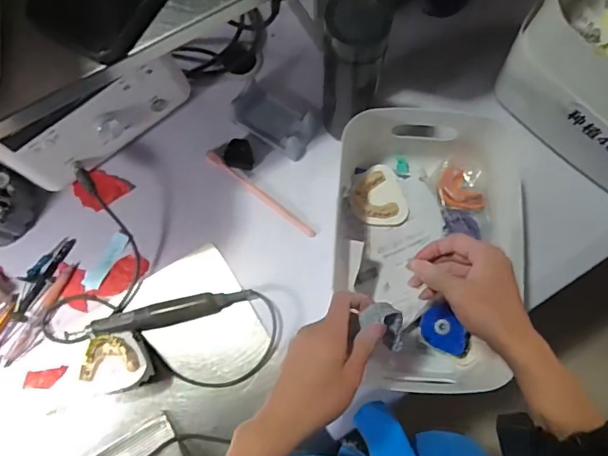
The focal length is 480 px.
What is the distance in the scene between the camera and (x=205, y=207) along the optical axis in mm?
645

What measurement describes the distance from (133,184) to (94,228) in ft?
0.239

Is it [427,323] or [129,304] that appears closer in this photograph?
[427,323]

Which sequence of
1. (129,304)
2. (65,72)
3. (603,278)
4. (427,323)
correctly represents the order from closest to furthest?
(65,72) < (427,323) < (129,304) < (603,278)

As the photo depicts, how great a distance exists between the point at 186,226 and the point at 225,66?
0.726ft

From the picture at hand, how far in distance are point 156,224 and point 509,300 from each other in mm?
440

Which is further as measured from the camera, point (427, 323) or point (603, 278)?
point (603, 278)

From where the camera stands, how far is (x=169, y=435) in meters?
0.574

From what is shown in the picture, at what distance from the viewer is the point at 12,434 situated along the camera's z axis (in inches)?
23.49

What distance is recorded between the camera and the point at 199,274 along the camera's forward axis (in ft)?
2.071

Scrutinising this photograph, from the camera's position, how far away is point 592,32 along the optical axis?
0.587 m

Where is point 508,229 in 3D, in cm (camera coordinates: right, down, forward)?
(23.4, 0.2, 52.9)

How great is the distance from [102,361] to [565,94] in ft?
1.989

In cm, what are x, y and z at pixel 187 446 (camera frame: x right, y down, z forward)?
(-13.9, 26.6, 58.5)

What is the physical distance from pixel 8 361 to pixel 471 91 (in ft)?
2.246

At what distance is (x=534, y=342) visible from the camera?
39.4 cm

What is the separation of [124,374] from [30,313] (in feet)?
0.537

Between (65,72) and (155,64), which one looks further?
(155,64)

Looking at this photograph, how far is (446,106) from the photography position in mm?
648

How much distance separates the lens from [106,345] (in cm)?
56.5

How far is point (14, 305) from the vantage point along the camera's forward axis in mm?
626

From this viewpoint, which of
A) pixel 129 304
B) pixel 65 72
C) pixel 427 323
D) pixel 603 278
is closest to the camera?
pixel 65 72

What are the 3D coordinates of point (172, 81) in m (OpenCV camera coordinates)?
(-0.156, -0.177, 0.623)
